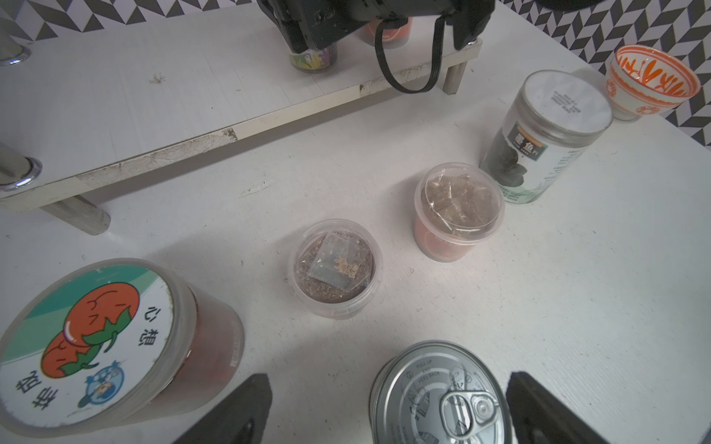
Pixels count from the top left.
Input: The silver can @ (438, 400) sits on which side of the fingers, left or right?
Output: Right
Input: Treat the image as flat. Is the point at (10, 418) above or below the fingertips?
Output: Below
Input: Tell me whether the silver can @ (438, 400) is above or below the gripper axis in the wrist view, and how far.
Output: Down: 5.0 cm
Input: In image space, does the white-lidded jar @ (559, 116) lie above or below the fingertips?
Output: Above
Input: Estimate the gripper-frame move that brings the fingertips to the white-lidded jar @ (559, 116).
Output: Right: 16.2 cm / up: 7.9 cm / forward: 18.2 cm
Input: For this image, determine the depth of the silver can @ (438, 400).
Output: Roughly 13.9 cm
